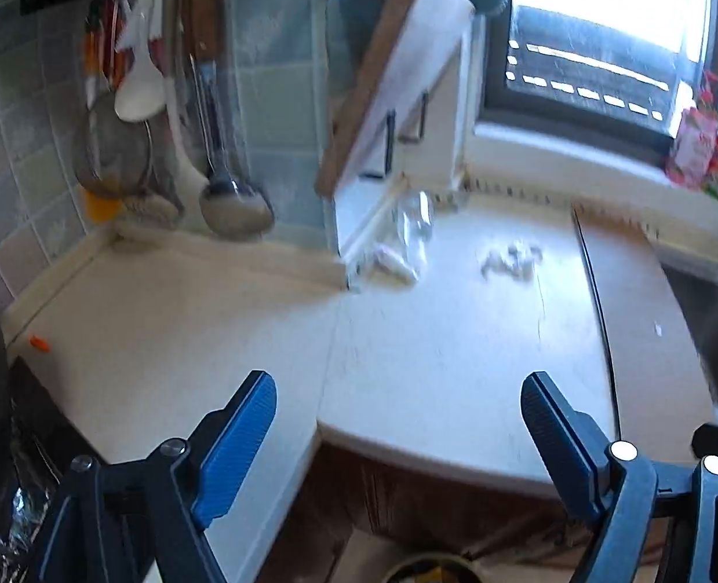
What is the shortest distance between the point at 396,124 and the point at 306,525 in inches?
22.76

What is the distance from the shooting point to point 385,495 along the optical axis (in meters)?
0.467

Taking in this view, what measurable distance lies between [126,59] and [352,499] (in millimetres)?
763

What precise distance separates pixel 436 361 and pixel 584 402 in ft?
0.552

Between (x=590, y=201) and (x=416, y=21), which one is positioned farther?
(x=590, y=201)

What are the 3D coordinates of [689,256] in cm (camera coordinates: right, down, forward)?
(67.0, -6.6, 49.4)

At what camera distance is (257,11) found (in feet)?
0.882

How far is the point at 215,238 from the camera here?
49.4 cm

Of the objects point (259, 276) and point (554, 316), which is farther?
point (259, 276)

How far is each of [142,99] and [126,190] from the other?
0.135 metres

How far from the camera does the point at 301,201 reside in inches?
16.16

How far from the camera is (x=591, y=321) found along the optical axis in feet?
1.277

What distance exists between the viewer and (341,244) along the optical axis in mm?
444

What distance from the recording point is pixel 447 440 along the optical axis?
0.974 ft

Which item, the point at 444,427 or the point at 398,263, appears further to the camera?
the point at 398,263

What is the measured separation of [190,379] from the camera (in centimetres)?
35.7

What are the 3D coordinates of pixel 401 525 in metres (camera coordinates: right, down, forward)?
(0.074, 0.470, 0.601)
